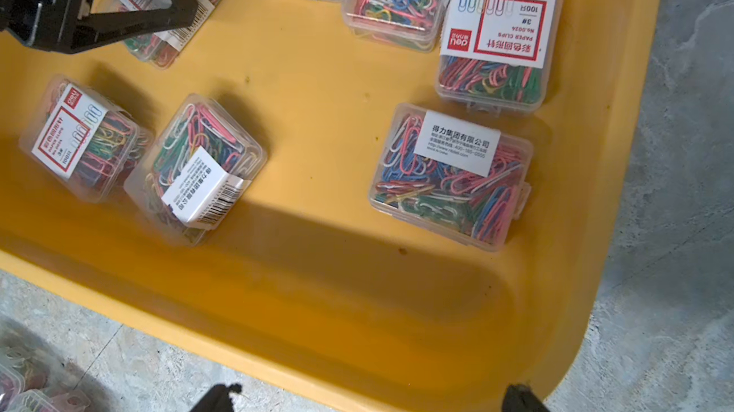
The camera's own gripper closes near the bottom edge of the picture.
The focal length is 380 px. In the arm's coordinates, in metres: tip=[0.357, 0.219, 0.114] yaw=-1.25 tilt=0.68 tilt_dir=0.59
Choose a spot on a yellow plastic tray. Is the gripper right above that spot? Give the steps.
Yellow plastic tray: at (395, 324)
Where the gripper would land: (399, 350)
Error right in the picture ≈ -0.006 m
Error up in the picture ≈ 0.006 m
Picture right, in the arm's axes = (cos(yaw), sin(yaw)) = (cos(-1.25), sin(-1.25)) = (0.315, -0.949)
Picture up, in the arm's axes = (-sin(yaw), cos(yaw)) = (0.949, 0.315)
Move = error right × picture right + error up × picture up = -0.006 × (0.315, -0.949) + 0.006 × (0.949, 0.315) = (0.004, 0.008) m
Goal = tip + move = (0.357, 0.219) + (0.004, 0.008) = (0.361, 0.227) m
Length of the move = √(0.004² + 0.008²) = 0.009 m
Lined up (within 0.02 m)? 0.009 < 0.02, so yes
